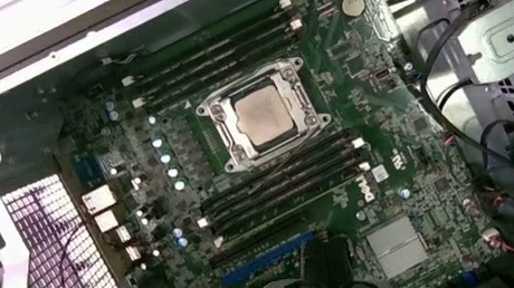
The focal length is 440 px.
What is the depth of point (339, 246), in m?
0.14
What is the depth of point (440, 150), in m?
0.41
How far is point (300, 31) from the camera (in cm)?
39.0
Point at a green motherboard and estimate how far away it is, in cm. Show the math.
Pixel: (270, 133)
Edge pixels: (129, 241), (421, 109)
Span in pixels = sqrt((421 - 129)**2 + (241 - 109)**2) = 320 px
Actual span ~ 28.1 cm
Distance from the camera = focal length * actual span / span in pixels = 440 * 28.1 / 320 = 38.6 cm
